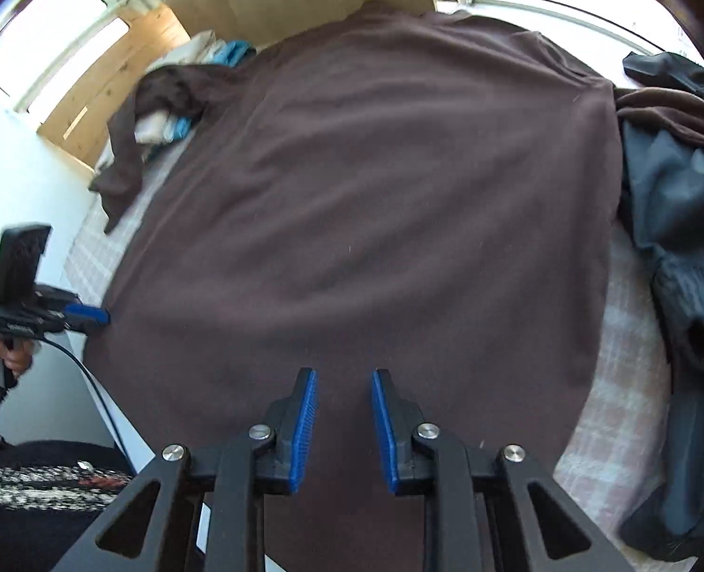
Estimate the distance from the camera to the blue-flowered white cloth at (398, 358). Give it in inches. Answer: I don't see any blue-flowered white cloth in this image.
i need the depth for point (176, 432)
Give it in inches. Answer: approx. 6.7 inches
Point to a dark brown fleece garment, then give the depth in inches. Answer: (366, 214), 7.1 inches
